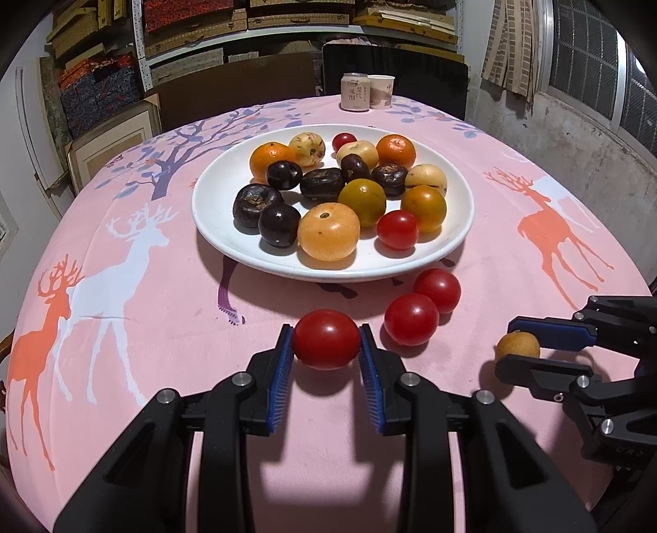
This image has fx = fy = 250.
[request] Work out how far pixel [260, 166] is from the camera's viewpoint. [cm]
[reply] 22.0
[request] Would you say pixel [289, 432] lies more than 20 cm from where the camera is?
[reply] no
[request] How far is pixel [514, 413] from where the picture was taken, in cm?
[reply] 10.3
[request] What's the range from the camera to pixel [462, 256], in cm?
[reply] 18.8
[request] What distance is pixel [268, 422] from the camera at, in cm?
[reply] 6.4
